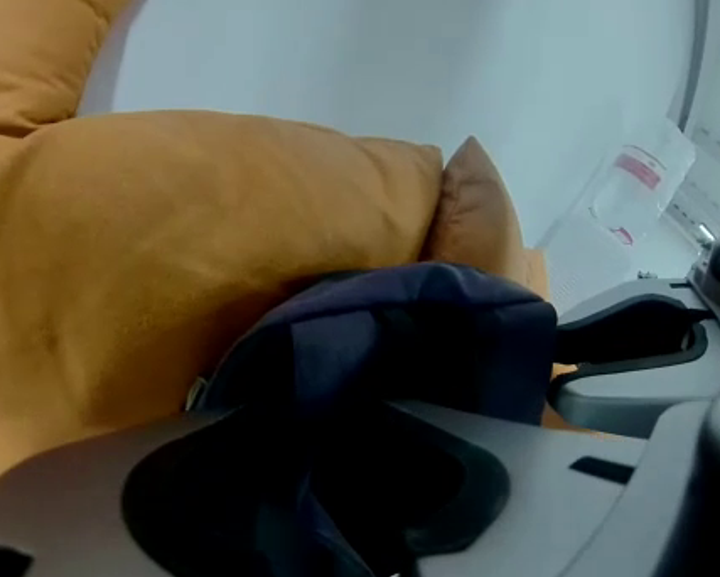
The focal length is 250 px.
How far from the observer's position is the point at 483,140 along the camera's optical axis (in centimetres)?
38.9

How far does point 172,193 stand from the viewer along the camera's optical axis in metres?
0.075

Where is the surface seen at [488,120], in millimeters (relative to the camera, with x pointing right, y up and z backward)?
(221, 267, -362)

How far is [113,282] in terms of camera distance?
6.3cm

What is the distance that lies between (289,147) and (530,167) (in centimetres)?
63.8

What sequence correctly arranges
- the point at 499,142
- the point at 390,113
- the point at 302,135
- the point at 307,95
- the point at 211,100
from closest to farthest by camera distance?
the point at 302,135, the point at 211,100, the point at 307,95, the point at 390,113, the point at 499,142

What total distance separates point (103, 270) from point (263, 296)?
6.6 cm

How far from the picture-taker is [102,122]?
0.186 feet

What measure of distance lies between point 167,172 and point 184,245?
0.030 m

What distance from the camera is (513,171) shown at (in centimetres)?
50.0

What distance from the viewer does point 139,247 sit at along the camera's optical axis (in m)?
0.068

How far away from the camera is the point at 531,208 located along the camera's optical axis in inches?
26.83

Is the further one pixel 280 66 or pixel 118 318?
pixel 280 66

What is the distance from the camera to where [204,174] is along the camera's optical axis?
0.277 ft

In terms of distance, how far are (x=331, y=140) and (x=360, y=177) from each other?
0.096 ft

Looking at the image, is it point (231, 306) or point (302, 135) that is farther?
point (302, 135)

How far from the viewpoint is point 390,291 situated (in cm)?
10.7

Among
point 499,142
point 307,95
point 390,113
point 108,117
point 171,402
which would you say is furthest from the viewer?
point 499,142

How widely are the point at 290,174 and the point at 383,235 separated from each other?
0.071m

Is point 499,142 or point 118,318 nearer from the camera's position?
point 118,318

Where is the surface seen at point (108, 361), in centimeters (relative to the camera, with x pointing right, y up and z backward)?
(-9.3, -3.0, -6.6)

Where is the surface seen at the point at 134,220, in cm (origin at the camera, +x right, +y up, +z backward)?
(-7.8, 2.4, -6.5)

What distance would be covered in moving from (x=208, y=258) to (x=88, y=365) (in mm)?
65
